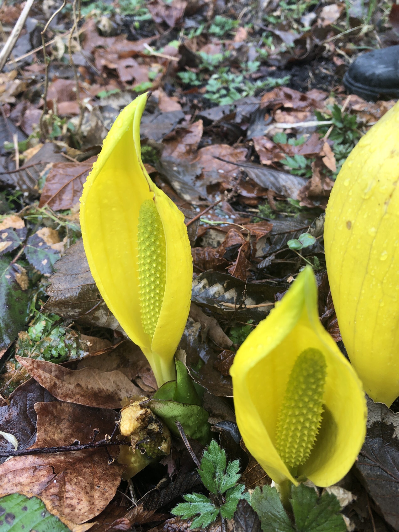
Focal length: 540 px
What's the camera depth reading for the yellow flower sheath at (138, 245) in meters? 0.315 m.
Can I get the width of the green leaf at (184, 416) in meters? 0.020 m.
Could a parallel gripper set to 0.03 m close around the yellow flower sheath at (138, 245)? No.
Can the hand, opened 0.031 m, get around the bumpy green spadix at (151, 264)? Yes.
